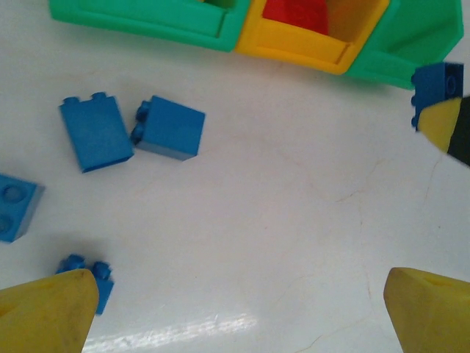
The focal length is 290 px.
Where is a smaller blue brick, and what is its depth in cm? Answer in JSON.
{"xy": [20, 195], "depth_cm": 14.7}
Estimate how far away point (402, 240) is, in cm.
34.9
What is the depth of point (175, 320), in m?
0.216
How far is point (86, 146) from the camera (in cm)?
16.8
